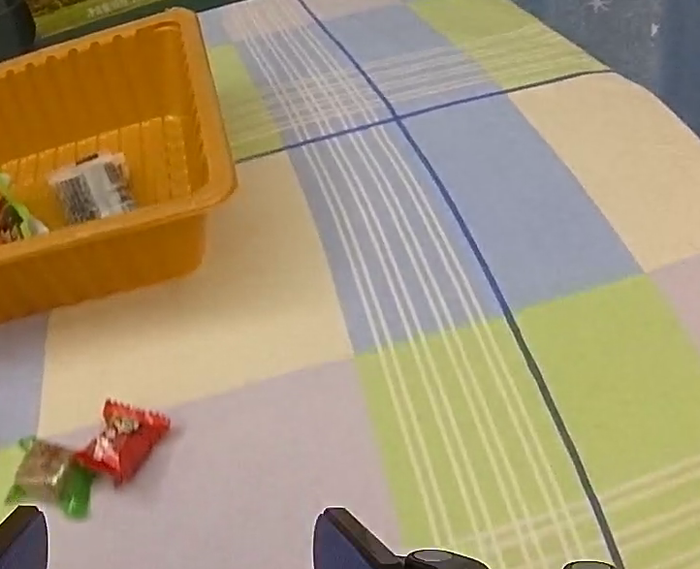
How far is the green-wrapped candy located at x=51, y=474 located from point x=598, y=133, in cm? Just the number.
36.0

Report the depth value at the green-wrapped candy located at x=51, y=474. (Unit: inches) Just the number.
10.6

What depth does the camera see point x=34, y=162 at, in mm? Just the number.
466

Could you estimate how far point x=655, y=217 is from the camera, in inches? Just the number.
14.4

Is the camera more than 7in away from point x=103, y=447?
Yes

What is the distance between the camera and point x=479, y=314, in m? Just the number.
0.331

